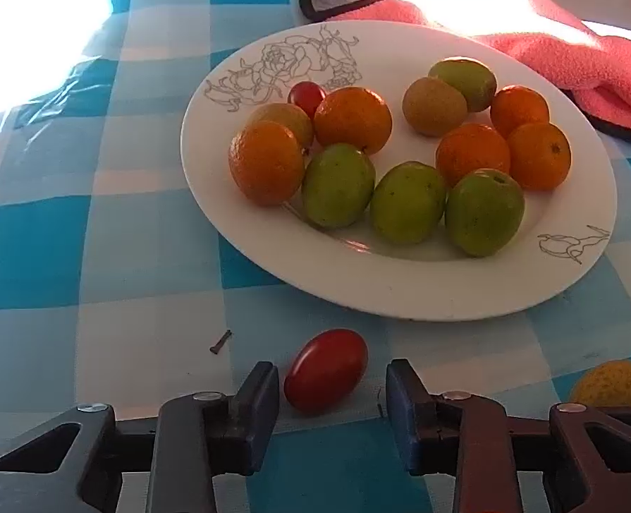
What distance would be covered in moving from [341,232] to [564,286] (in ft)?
0.295

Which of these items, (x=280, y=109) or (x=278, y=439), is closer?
(x=278, y=439)

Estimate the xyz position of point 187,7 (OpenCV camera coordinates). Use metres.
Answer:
(-0.089, -0.170, 0.326)

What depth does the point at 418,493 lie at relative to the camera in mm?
155

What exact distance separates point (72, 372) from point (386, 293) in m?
0.117

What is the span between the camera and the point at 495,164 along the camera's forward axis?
210 mm

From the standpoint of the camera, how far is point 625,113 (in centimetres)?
26.7

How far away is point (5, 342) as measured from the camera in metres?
0.175

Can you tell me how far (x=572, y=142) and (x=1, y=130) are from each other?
0.306m

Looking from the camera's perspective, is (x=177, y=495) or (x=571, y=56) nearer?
(x=177, y=495)

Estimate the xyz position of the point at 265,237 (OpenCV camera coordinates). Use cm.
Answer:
(-1.9, -0.7, 19.6)

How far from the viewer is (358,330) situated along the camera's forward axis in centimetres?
18.9

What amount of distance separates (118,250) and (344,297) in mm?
95

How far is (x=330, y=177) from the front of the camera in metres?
0.197

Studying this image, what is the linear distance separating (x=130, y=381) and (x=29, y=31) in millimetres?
280

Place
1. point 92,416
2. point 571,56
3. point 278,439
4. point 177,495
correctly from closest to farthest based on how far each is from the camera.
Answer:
point 177,495, point 92,416, point 278,439, point 571,56

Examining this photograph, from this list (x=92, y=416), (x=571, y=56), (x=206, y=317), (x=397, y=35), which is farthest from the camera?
(x=397, y=35)

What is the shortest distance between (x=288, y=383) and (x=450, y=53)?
0.732 feet

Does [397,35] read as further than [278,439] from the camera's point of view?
Yes

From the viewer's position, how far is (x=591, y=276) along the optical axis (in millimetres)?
210

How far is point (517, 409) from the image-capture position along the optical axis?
172 millimetres

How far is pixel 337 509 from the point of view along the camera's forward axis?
15.2cm

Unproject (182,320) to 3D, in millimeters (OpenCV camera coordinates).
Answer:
(-49, 23, 188)
